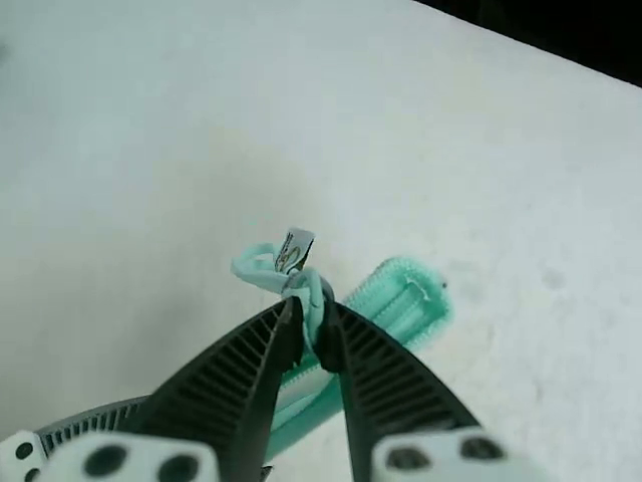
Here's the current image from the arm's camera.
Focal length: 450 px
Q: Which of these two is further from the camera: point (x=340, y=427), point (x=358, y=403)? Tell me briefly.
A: I'd go with point (x=340, y=427).
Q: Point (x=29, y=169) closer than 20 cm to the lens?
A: No
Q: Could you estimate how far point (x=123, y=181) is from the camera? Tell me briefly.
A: 36.7 cm, roughly.
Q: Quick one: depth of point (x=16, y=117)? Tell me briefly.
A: About 38.9 cm from the camera.
